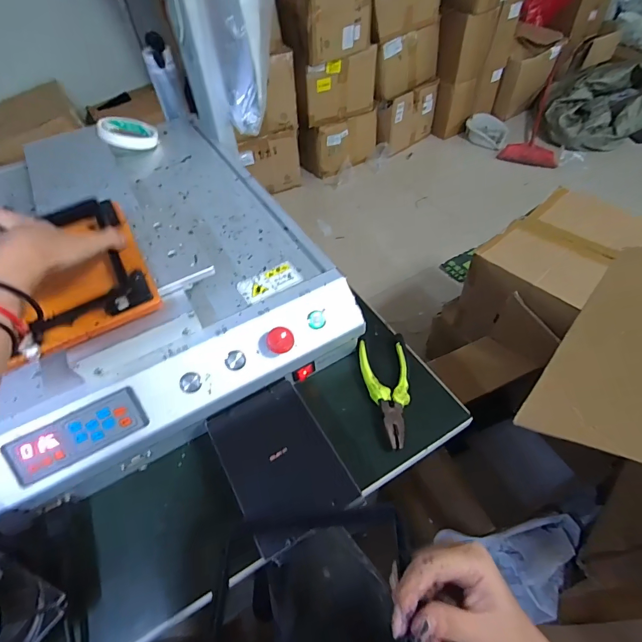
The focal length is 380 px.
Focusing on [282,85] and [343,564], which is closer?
[343,564]

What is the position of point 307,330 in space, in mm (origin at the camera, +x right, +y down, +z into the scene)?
(-15, 11, 429)

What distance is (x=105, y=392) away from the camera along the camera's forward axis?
0.368 metres

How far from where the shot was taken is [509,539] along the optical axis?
0.595 metres

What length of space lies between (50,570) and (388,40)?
227.5cm

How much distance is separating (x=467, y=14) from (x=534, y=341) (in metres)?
1.954

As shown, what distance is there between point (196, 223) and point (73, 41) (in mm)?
1817

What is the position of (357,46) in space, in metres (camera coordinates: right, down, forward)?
(0.166, -1.248, 1.738)

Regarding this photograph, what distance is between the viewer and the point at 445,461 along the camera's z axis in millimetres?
619

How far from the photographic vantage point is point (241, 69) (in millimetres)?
608

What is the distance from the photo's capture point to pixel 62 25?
1.605 m

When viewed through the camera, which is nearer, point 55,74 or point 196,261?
point 196,261

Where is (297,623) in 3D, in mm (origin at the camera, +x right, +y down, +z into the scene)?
(-29, 377, 477)

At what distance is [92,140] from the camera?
637 mm

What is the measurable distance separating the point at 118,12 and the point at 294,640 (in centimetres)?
225.5

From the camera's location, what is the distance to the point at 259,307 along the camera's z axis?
42.3 cm

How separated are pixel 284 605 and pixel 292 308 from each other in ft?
1.341

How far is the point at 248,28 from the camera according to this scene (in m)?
0.536

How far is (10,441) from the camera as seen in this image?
345mm

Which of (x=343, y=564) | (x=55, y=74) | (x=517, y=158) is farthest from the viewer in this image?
(x=517, y=158)

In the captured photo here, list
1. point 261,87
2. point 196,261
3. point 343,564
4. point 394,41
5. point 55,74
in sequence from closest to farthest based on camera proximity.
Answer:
point 196,261 < point 343,564 < point 261,87 < point 55,74 < point 394,41

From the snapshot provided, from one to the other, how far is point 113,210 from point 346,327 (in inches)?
12.38
